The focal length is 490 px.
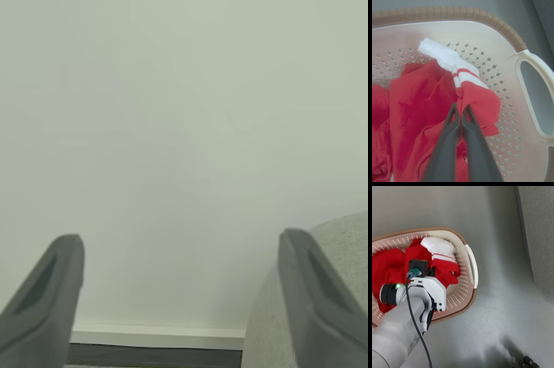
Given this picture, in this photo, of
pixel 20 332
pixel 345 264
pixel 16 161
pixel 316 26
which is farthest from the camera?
pixel 16 161

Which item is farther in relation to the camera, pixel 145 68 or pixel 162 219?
pixel 162 219

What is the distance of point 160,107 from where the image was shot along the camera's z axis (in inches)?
19.68

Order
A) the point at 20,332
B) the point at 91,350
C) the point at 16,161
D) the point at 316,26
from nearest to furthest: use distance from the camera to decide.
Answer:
the point at 20,332 → the point at 316,26 → the point at 16,161 → the point at 91,350

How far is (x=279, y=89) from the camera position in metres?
0.480

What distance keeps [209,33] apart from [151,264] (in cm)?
28.8

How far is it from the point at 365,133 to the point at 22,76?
1.154 ft

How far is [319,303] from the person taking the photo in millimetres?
86

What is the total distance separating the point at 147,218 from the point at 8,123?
0.186 meters

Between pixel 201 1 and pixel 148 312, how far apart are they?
397mm

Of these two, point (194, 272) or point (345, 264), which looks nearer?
point (345, 264)

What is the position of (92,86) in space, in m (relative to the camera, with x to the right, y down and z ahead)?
(-0.093, -0.099, 0.493)

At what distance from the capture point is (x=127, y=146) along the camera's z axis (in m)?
0.524

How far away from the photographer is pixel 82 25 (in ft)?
1.524

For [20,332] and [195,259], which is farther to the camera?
[195,259]

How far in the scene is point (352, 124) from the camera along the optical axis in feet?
1.613

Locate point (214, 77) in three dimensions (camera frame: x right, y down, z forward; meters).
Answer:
(0.029, -0.104, 0.479)

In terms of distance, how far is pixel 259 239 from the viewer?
1.877 ft

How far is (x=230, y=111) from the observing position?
496 millimetres

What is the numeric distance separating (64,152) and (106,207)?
81mm

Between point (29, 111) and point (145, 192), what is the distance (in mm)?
153

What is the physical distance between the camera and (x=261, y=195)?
542 millimetres

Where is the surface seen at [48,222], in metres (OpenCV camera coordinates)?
(-0.164, 0.046, 0.582)
